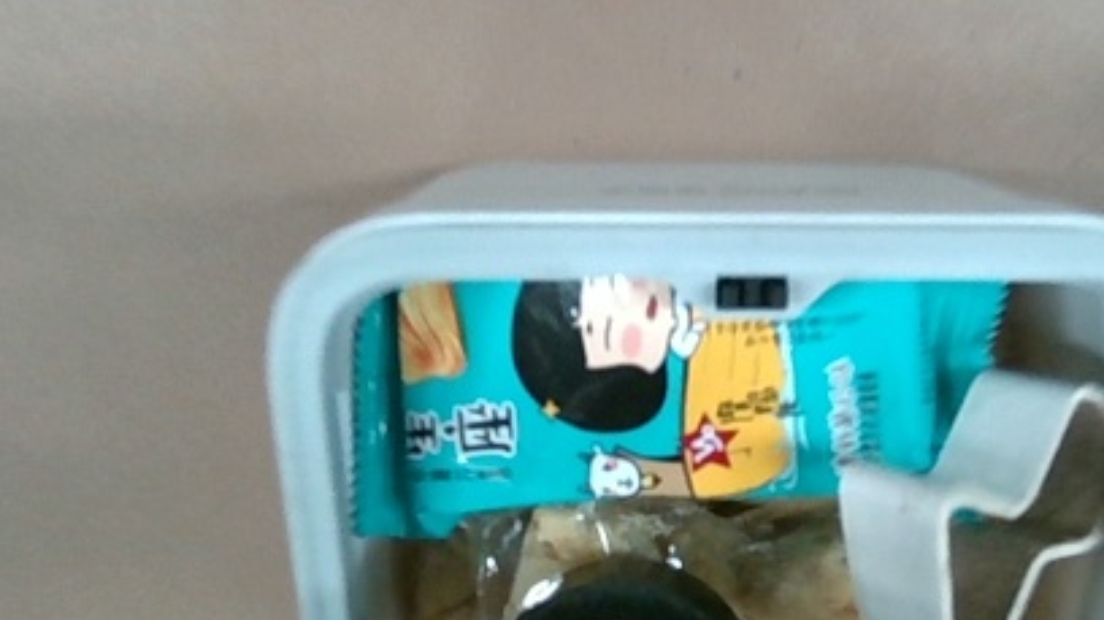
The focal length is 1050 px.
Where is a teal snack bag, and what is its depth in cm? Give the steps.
Position in the image: (577, 388)
Edges: (356, 412), (964, 388)
Span in the image = √((964 − 356)² + (412 − 388)²) = 608 px
Real span ≈ 10.1 cm
Distance from the camera = focal length × real span / span in the image = 1050 × 10.1 / 608 = 17.4 cm
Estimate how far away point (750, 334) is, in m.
0.171
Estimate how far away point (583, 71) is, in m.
0.260
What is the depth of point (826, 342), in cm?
17.2
